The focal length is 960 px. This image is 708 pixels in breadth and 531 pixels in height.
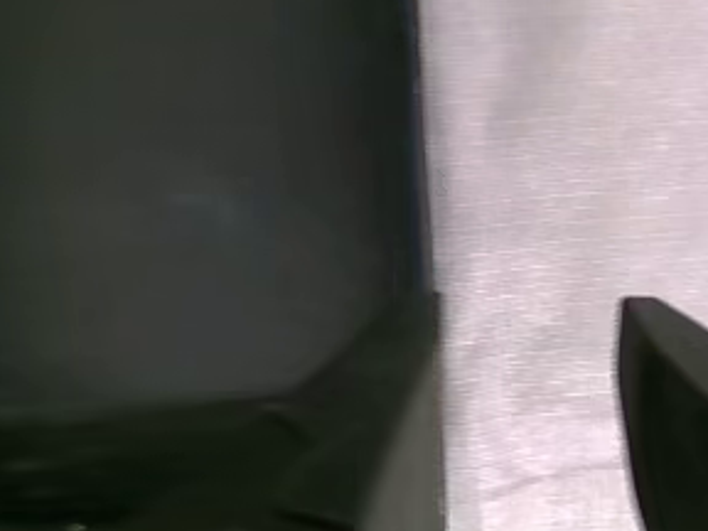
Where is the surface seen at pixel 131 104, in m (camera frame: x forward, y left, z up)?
(0.228, 0.052, 0.038)

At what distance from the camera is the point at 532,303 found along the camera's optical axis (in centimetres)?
23.2

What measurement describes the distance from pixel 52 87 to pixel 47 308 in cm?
5.3

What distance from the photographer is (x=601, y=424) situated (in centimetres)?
23.7

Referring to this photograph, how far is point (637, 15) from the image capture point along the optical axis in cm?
21.7

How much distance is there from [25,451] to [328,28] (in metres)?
0.125

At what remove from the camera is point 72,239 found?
235mm

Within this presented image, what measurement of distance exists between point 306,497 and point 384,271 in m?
0.168

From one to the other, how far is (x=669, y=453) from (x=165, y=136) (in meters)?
0.166

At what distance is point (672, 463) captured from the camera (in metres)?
0.087

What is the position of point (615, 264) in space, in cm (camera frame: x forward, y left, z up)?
(22.9, -6.4, 0.0)

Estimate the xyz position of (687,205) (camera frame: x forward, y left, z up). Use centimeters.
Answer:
(22.5, -8.1, 1.5)

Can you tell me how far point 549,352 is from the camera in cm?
23.4

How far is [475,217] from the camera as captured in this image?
0.229 meters

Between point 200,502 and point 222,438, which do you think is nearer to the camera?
point 200,502

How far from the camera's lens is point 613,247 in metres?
0.228

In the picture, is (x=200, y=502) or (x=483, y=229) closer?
(x=200, y=502)

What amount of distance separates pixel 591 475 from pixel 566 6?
116 mm

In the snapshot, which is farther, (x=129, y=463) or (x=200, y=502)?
(x=129, y=463)

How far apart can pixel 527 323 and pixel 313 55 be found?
83 mm

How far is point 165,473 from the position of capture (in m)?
0.243
